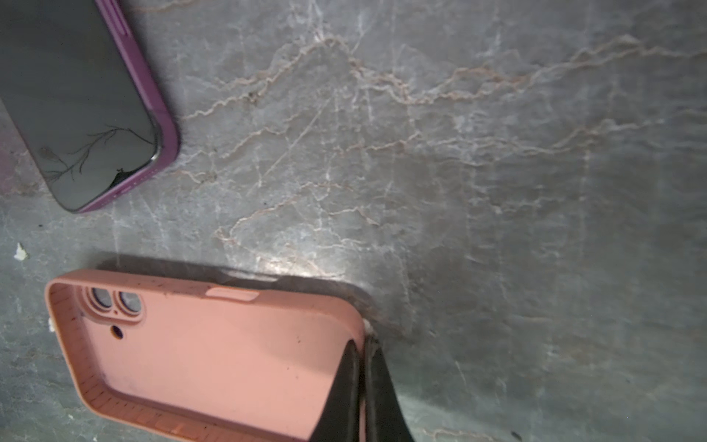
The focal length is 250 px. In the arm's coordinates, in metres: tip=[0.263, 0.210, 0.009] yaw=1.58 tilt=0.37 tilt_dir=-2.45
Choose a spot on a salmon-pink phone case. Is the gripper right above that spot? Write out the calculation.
Salmon-pink phone case: pixel (214, 365)
Spot straight below the gripper: (362, 347)
Gap right in the picture ≈ -0.067 m
Gap up in the picture ≈ -0.017 m
Picture right, in the arm's axes = (cos(yaw), sin(yaw)) = (cos(1.58), sin(1.58)) = (-0.009, 1.000)
Picture up, in the arm's axes = (-sin(yaw), cos(yaw)) = (-1.000, -0.009)
Move = gap right × picture right + gap up × picture up = -0.067 × (-0.009, 1.000) + (-0.017) × (-1.000, -0.009) = (0.018, -0.067) m
Goal = tip + move = (0.263, 0.210) + (0.018, -0.067) = (0.281, 0.143) m
Length of the move = √(0.018² + (-0.067)²) = 0.069 m
Lined up (within 0.02 m)? 0.069 ≥ 0.02, so no
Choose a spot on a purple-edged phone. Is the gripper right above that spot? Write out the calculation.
Purple-edged phone: pixel (79, 94)
Spot straight below the gripper: (362, 347)
Gap right in the picture ≈ -0.111 m
Gap up in the picture ≈ 0.091 m
Picture right, in the arm's axes = (cos(yaw), sin(yaw)) = (cos(1.58), sin(1.58)) = (-0.009, 1.000)
Picture up, in the arm's axes = (-sin(yaw), cos(yaw)) = (-1.000, -0.009)
Move = gap right × picture right + gap up × picture up = -0.111 × (-0.009, 1.000) + 0.091 × (-1.000, -0.009) = (-0.090, -0.112) m
Goal = tip + move = (0.263, 0.210) + (-0.090, -0.112) = (0.173, 0.098) m
Length of the move = √((-0.090)² + (-0.112)²) = 0.144 m
Lined up (within 0.02 m)? 0.144 ≥ 0.02, so no
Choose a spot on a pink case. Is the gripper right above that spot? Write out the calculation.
Pink case: pixel (121, 40)
Spot straight below the gripper: (362, 347)
Gap right in the picture ≈ -0.086 m
Gap up in the picture ≈ 0.107 m
Picture right, in the arm's axes = (cos(yaw), sin(yaw)) = (cos(1.58), sin(1.58)) = (-0.009, 1.000)
Picture up, in the arm's axes = (-sin(yaw), cos(yaw)) = (-1.000, -0.009)
Move = gap right × picture right + gap up × picture up = -0.086 × (-0.009, 1.000) + 0.107 × (-1.000, -0.009) = (-0.106, -0.087) m
Goal = tip + move = (0.263, 0.210) + (-0.106, -0.087) = (0.157, 0.123) m
Length of the move = √((-0.106)² + (-0.087)²) = 0.137 m
Lined up (within 0.02 m)? 0.137 ≥ 0.02, so no
